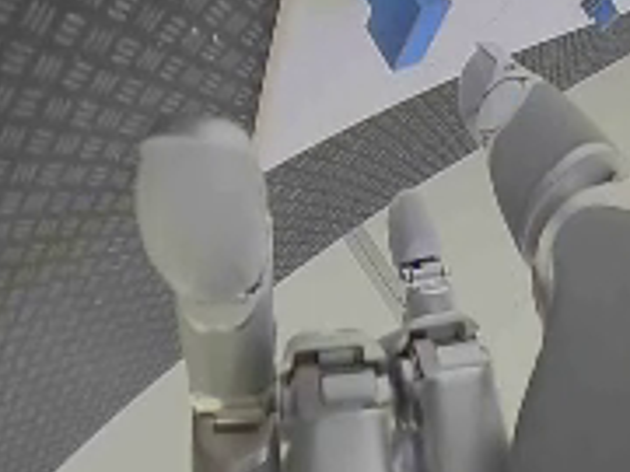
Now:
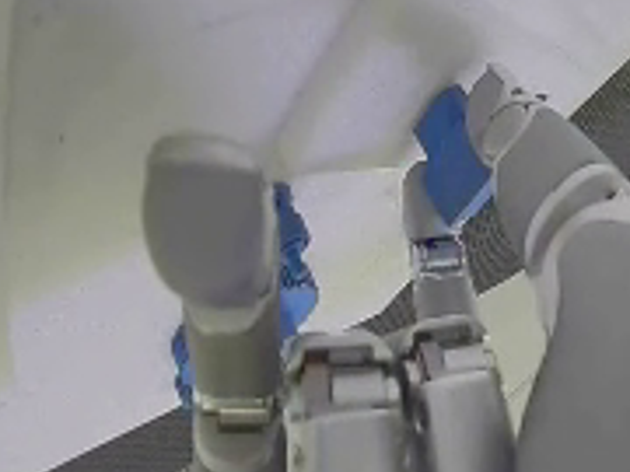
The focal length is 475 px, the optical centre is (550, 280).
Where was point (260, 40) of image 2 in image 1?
out of view
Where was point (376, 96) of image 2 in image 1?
out of view
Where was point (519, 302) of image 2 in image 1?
out of view
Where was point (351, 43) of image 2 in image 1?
out of view
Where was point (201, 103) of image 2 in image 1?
out of view
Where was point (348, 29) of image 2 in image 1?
out of view
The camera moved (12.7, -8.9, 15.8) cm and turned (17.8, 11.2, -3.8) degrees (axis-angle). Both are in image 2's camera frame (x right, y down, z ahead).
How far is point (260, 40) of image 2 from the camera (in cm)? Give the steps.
In image 1: out of view, so can't triangulate
Estimated depth ~ 7.6 cm
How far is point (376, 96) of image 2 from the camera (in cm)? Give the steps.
In image 1: out of view, so can't triangulate
Estimated depth ~ 11.6 cm
